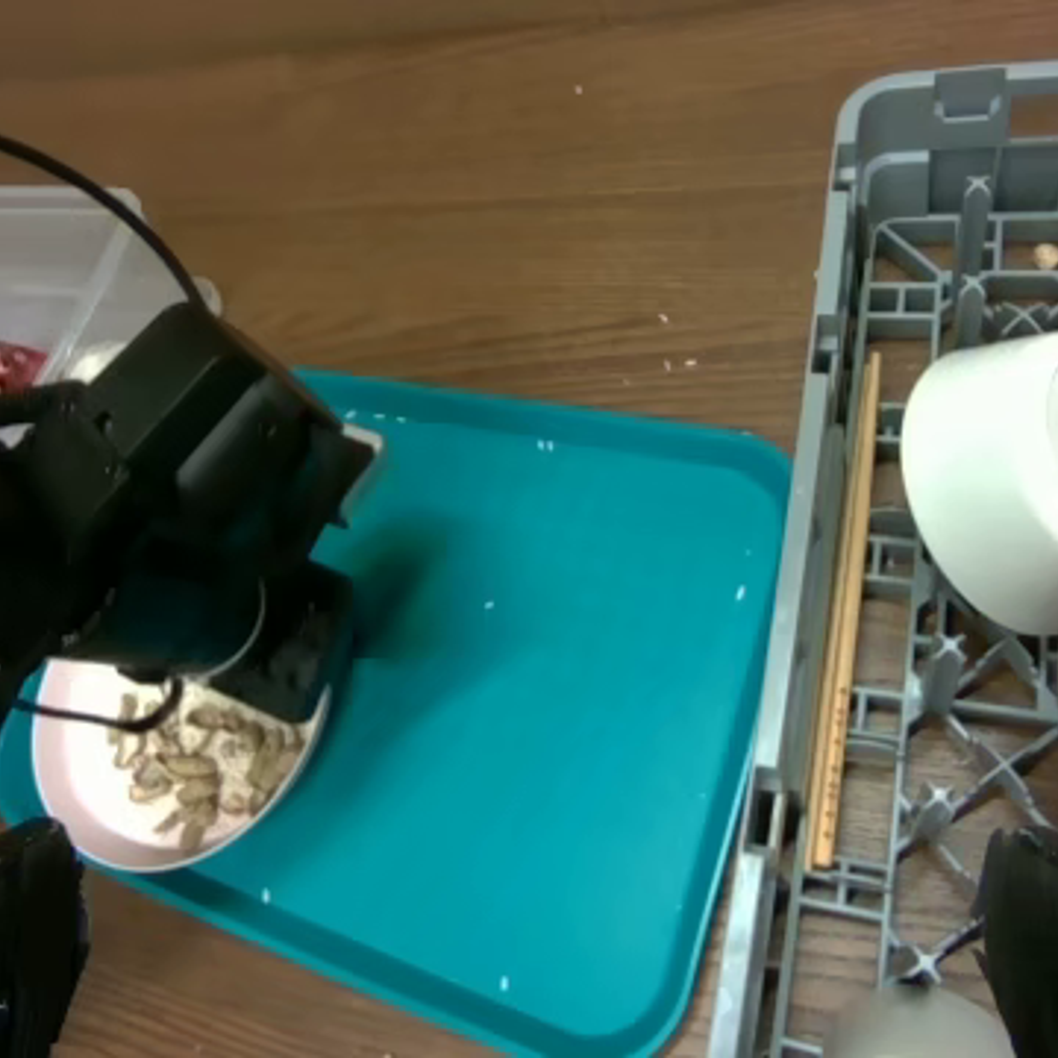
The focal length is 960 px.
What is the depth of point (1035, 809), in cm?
37.6
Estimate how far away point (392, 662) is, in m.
0.502
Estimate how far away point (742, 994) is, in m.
0.309
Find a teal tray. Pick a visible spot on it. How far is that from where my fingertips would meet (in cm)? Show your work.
Where the fingertips would meet: at (530, 874), depth ≈ 9.5 cm
Teal tray: at (477, 868), depth ≈ 44.2 cm
Ahead = object depth - fingertip depth = 44.2 - 9.5 = 34.7 cm
Right of the fingertips ≈ -2.5 cm
Down from the fingertips ≈ 12.5 cm
Straight-line distance = sqrt(ahead^2 + right^2 + down^2) = sqrt(34.7^2 + (-2.5)^2 + 12.5^2) = 37.0 cm
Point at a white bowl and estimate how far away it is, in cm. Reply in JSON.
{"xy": [1047, 439], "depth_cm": 32.3}
